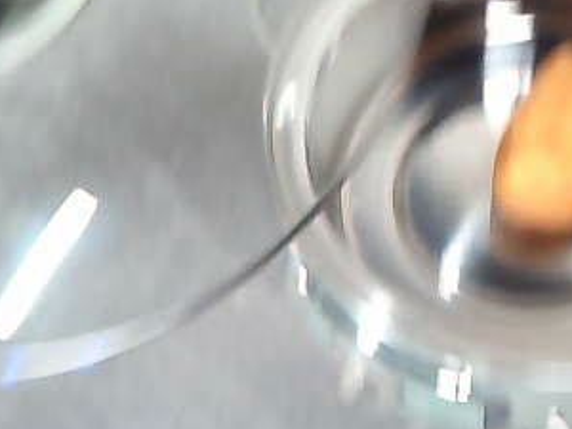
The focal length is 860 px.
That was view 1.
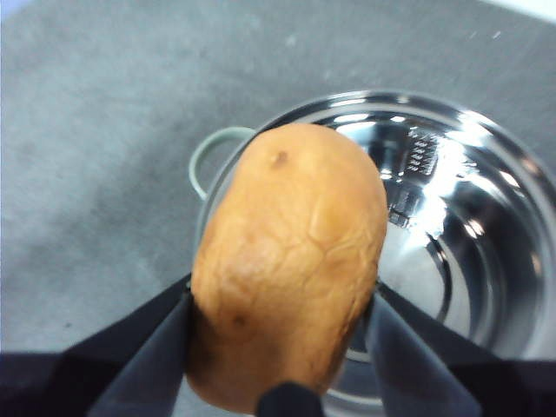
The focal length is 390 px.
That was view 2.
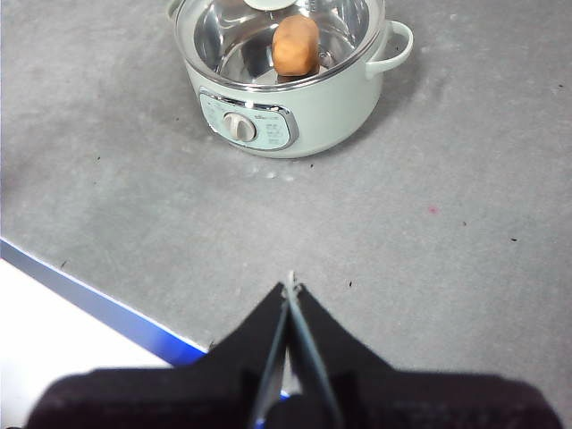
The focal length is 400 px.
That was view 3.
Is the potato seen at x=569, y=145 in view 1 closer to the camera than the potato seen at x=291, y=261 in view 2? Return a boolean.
false
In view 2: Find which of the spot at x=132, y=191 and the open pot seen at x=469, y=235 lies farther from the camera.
the spot at x=132, y=191
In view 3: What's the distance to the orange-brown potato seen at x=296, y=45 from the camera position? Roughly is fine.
19 inches
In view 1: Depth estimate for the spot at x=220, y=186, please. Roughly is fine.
21 inches
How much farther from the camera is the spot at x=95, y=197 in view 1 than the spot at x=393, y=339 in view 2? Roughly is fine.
17 inches
